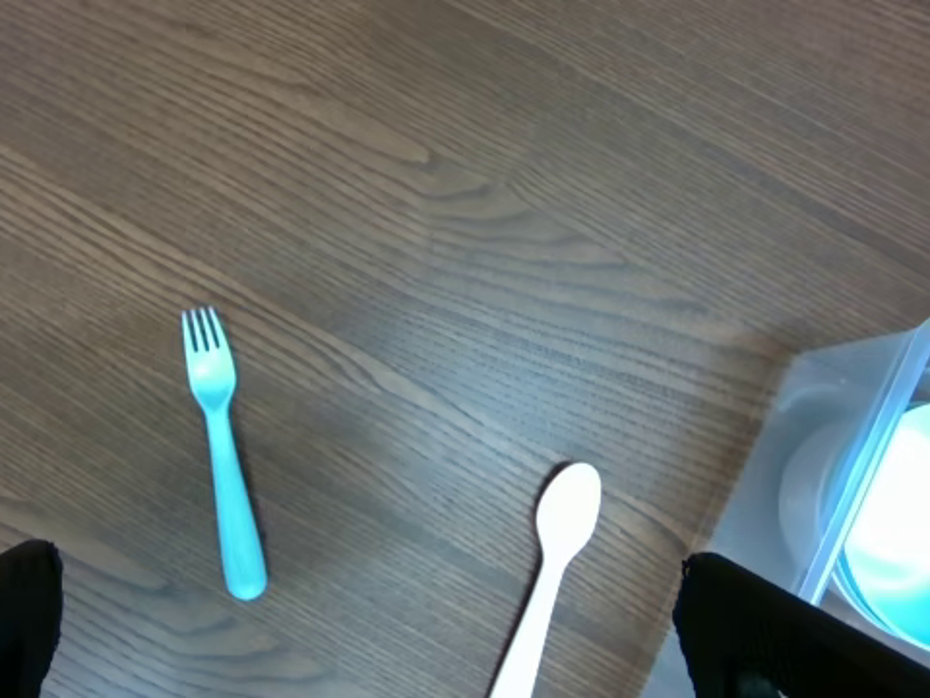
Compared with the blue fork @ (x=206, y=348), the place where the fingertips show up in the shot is lower.
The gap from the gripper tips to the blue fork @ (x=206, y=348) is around 268 millimeters.
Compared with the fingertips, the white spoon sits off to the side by 108 millimeters right.
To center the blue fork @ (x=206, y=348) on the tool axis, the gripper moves 92 millimeters left and 78 millimeters down.
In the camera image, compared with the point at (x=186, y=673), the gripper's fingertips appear higher.
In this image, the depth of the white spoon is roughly 347 millimeters.
